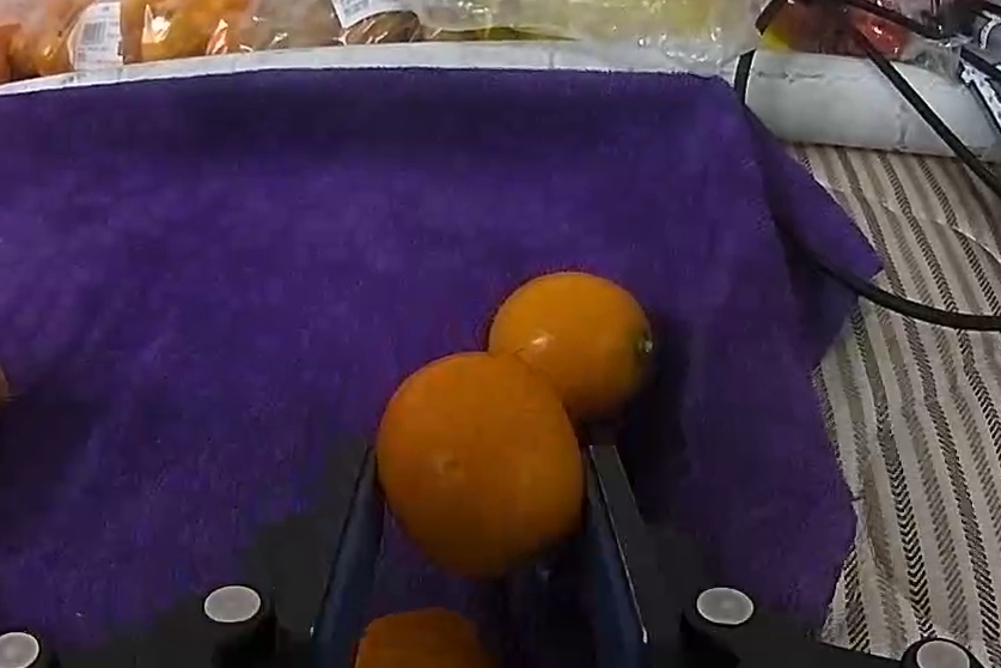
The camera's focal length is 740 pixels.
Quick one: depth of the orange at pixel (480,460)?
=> Approximately 4.0 inches.
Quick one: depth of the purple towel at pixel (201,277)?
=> Approximately 8.5 inches.
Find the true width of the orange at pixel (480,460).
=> Approximately 1.2 inches.
